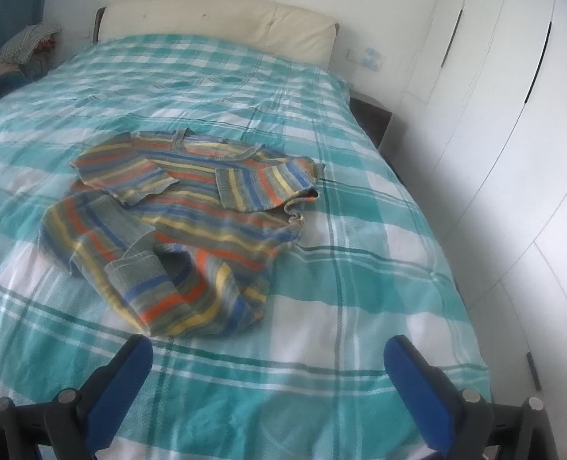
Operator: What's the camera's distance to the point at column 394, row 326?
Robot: 28.1 centimeters
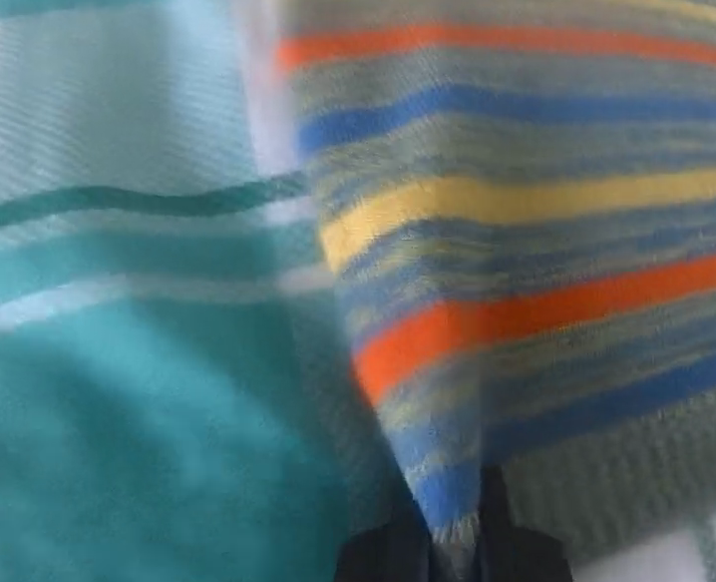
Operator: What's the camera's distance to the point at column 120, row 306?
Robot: 11.6 centimeters
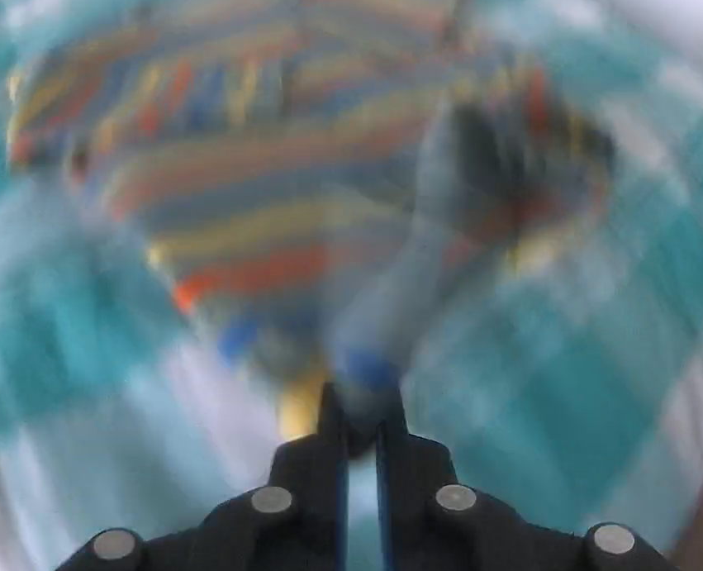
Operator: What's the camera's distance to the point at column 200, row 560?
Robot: 6.5 centimeters
